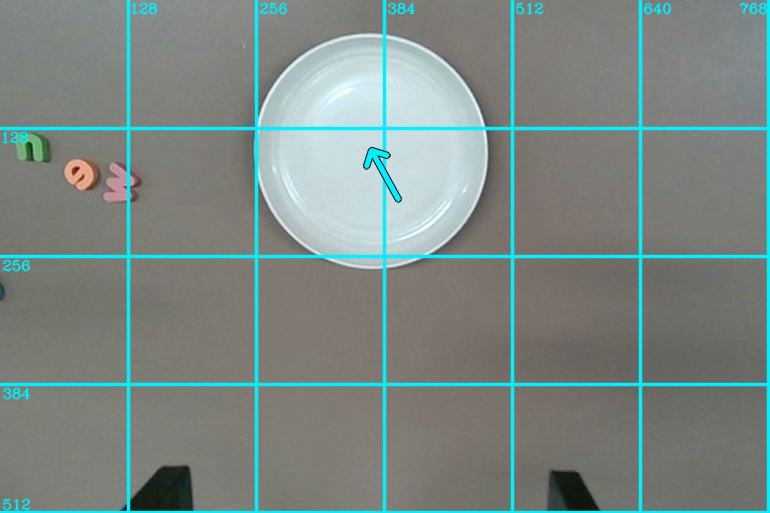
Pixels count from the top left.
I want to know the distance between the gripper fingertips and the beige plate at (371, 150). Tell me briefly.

The straight-line distance between the gripper tips and the beige plate at (371, 150) is 40.2 centimetres.

